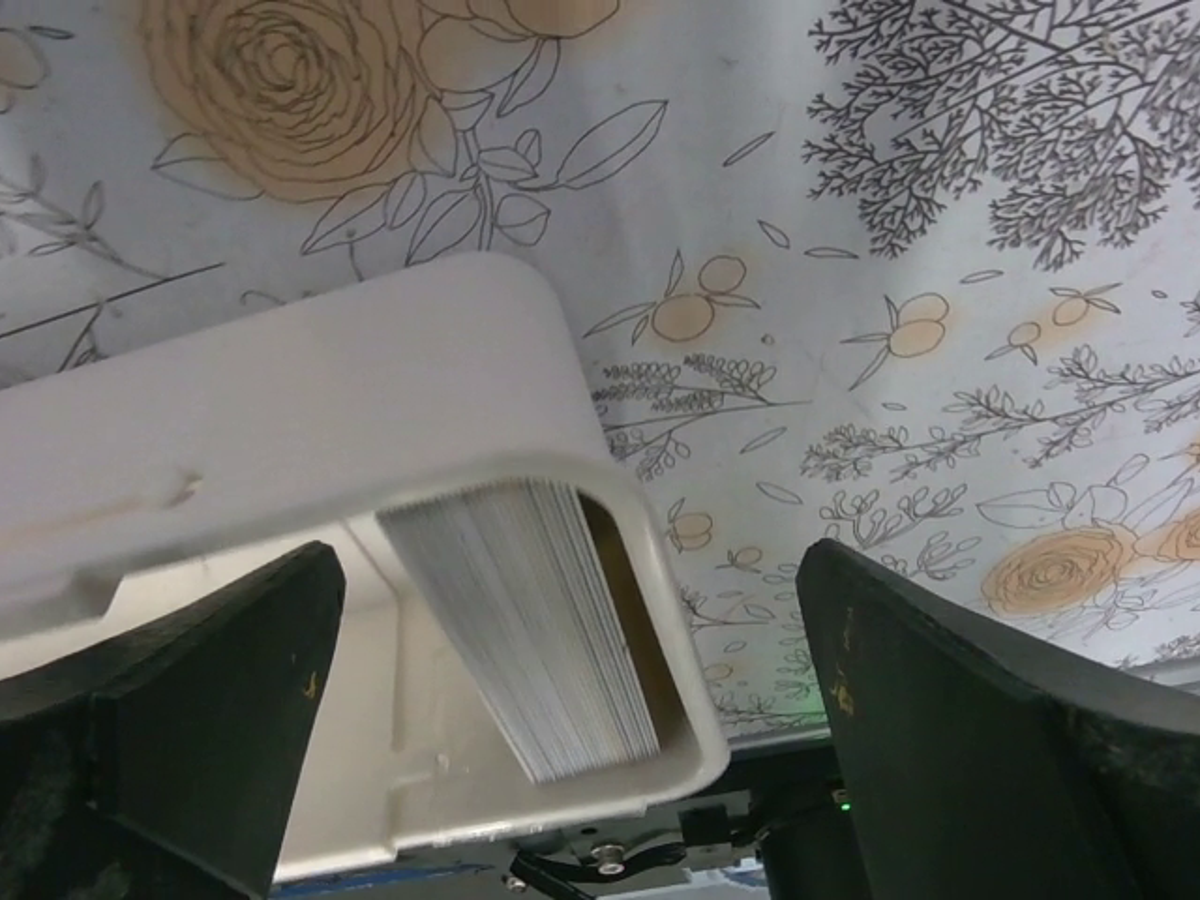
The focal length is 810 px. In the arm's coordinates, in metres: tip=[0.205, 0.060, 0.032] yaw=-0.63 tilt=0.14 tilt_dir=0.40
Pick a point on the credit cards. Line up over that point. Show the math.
Credit cards: at (522, 619)
Going straight down, the gripper lands at: (569, 558)
Offset right in the image ≈ -0.009 m
Offset up in the image ≈ 0.017 m (as if seen from straight overhead; perspective puts the point's pixel below the landing spot)
Image right, in the arm's axes = (cos(yaw), sin(yaw)) = (cos(-0.63), sin(-0.63)) = (0.808, -0.589)
Image up, in the arm's axes = (-sin(yaw), cos(yaw)) = (0.589, 0.808)
Move = offset right × image right + offset up × image up = -0.009 × (0.808, -0.589) + 0.017 × (0.589, 0.808) = (0.003, 0.019) m
New position = tip + move = (0.205, 0.060) + (0.003, 0.019) = (0.208, 0.079) m
Length of the move = √(0.003² + 0.019²) = 0.019 m
Lined up before the move (within 0.02 m)? 0.019 < 0.02, so yes
